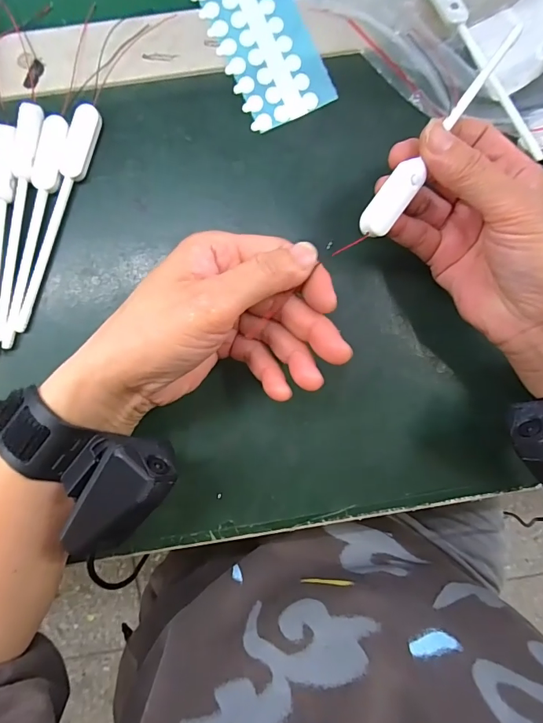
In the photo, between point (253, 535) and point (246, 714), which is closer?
point (246, 714)

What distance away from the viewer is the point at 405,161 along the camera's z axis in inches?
8.51

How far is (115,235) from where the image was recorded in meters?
0.272

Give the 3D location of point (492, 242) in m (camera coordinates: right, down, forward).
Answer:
(0.111, -0.060, 0.212)

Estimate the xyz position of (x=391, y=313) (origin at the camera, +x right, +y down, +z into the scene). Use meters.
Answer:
(0.079, -0.032, 0.280)

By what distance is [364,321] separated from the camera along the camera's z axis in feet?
0.919

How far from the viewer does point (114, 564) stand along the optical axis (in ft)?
3.289

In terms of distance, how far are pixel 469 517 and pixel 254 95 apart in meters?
0.445

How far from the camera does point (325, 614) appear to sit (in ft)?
0.831

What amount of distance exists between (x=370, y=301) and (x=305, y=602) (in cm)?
19.6

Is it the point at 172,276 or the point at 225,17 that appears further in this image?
the point at 225,17

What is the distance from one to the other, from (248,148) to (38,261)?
0.500 ft

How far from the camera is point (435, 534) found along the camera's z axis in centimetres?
44.5

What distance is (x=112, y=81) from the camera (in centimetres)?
26.8

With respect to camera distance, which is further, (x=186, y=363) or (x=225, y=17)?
(x=225, y=17)

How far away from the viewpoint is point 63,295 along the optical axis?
0.272 meters

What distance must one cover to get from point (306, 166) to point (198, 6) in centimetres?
12.4

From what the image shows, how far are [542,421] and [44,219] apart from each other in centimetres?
30.8

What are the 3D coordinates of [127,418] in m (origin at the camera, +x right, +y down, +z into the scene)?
(-0.075, 0.030, 0.221)

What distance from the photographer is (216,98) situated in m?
0.275

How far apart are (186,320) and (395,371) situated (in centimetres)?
15.4
